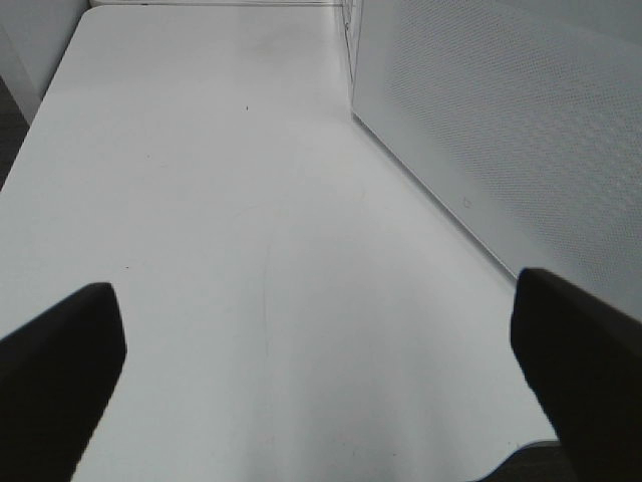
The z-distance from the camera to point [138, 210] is 46 centimeters.
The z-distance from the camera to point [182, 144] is 51 centimeters.
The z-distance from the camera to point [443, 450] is 33 centimeters.
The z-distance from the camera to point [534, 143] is 34 centimeters.
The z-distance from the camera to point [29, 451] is 8 centimeters.
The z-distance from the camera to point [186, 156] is 50 centimeters.
